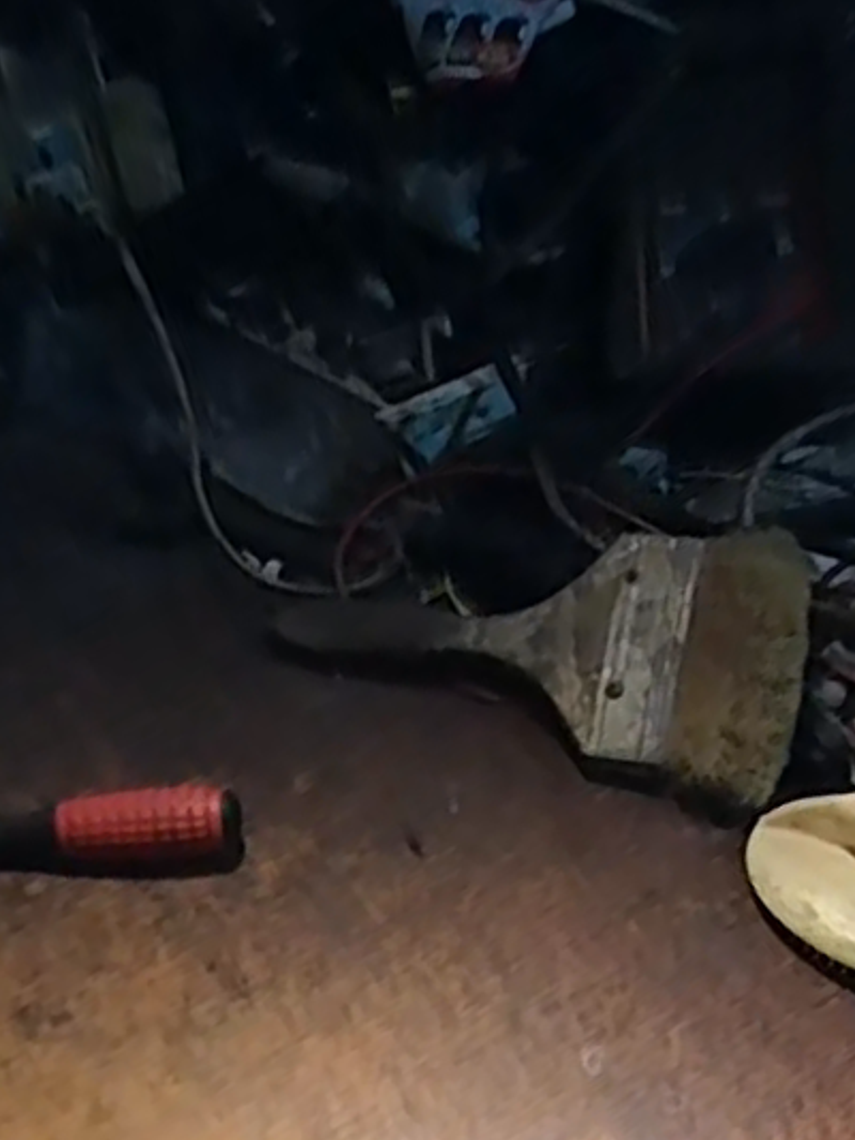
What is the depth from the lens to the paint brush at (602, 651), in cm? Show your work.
Edge pixels: (276, 613), (779, 780)
Real span across the view ≈ 19.7 cm
Apparent span = √((779 - 276)² + (780 - 613)²) = 530 px
Focal length ≈ 1340 px
Depth = focal length · real span / apparent span = 1340 · 19.7 / 530 = 49.8 cm
